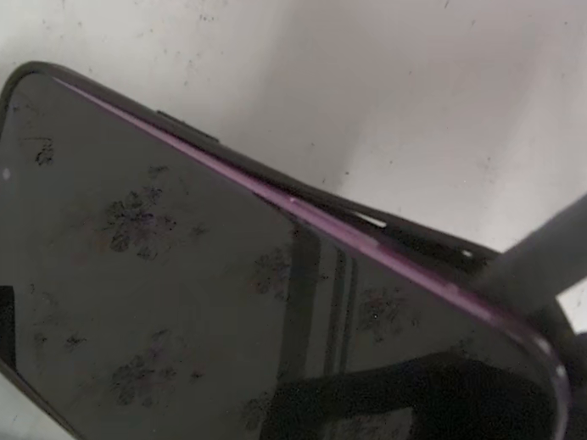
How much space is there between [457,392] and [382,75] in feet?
0.38

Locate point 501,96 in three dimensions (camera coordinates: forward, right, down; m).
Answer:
(0.189, 0.072, -0.040)

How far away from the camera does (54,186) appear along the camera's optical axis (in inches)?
5.54

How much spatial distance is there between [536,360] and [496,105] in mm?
121

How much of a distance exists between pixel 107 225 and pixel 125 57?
0.07 m

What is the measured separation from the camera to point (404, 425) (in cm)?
9.9

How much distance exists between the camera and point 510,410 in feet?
0.30

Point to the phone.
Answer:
(237,319)

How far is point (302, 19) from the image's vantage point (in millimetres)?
184

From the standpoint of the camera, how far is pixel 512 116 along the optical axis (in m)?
0.19

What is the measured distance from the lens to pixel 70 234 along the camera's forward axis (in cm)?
13.8

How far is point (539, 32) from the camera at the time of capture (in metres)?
0.19

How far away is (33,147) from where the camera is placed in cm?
14.4

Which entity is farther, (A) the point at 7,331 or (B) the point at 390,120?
(B) the point at 390,120

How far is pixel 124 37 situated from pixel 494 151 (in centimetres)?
12.5

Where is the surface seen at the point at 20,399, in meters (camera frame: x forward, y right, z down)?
(0.173, -0.077, 0.047)

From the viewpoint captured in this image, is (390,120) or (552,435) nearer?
(552,435)

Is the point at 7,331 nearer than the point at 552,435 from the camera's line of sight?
No
